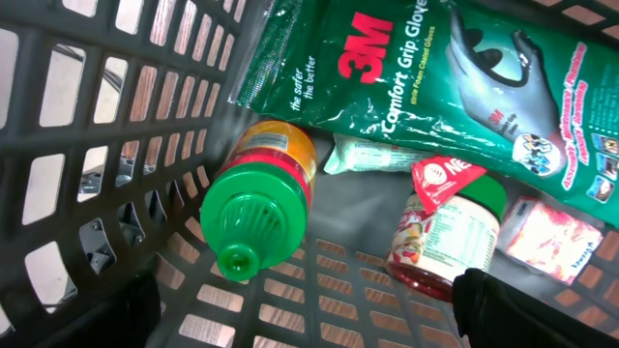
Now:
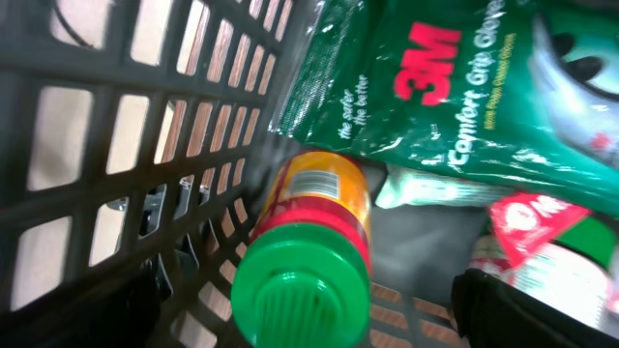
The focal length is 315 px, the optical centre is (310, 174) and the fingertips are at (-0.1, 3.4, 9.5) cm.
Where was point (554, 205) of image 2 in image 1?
[461, 165]
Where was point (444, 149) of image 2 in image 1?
[377, 119]
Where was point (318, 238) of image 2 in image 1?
[269, 171]
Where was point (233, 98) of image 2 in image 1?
[196, 71]
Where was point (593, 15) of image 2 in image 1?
[496, 16]
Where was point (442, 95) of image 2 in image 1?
[377, 74]
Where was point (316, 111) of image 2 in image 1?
[271, 86]
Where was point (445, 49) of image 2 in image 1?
[380, 37]
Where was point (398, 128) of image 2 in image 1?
[341, 102]
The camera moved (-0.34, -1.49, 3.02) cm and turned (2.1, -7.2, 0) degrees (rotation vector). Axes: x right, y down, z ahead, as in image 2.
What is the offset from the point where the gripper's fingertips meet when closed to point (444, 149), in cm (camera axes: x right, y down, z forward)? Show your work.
Match in image 1: (377, 119)
Lens distortion: small
With the camera's turn undone = (377, 119) rotated by (-2.1, 7.2, 0) degrees = (419, 129)
Parallax in x = 419 - 444 = -25 px
Pixels from centre = 419 - 310 = 109 px
Depth = (focal length × move right - pixels from centre × move ahead) / parallax = (315 × (-0.34) - 109 × 3.02) / (-25) = (-107.1 - 329.18) / (-25) = -436.28 / (-25) = 17.5 cm
Right of the camera = (x - centre x) × depth / focal length = (444 - 310) × 17.5 / 315 = 7.4 cm
Down from the camera = (y - centre y) × depth / focal length = (149 - 174) × 17.5 / 315 = -1.4 cm
From the fingertips = (right, down, depth) - fingertips = (7.4, -1.4, 17.5) - (-0.1, 3.4, 9.5) = (7.5, -4.8, 8.0) cm
Between the fingers? no
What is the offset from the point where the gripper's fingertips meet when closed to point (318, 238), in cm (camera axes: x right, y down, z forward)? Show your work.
Match in image 1: (269, 171)
Lens distortion: small
With the camera's turn undone = (269, 171) rotated by (-2.1, 7.2, 0) degrees = (309, 183)
Parallax in y = 183 - 238 = -55 px
Pixels from centre = 183 - 174 = 9 px
Depth = (focal length × move down - pixels from centre × move ahead) / parallax = (315 × (-1.49) - 9 × 3.02) / (-55) = (-469.35 - 27.18) / (-55) = -496.53 / (-55) = 9.0 cm
Right of the camera = (x - centre x) × depth / focal length = (318 - 310) × 9.0 / 315 = 0.2 cm
Down from the camera = (y - centre y) × depth / focal length = (238 - 174) × 9.0 / 315 = 1.8 cm
From the fingertips = (right, down, depth) - fingertips = (0.2, 1.8, 9.0) - (-0.1, 3.4, 9.5) = (0.3, -1.6, -0.5) cm
Between the fingers? maybe
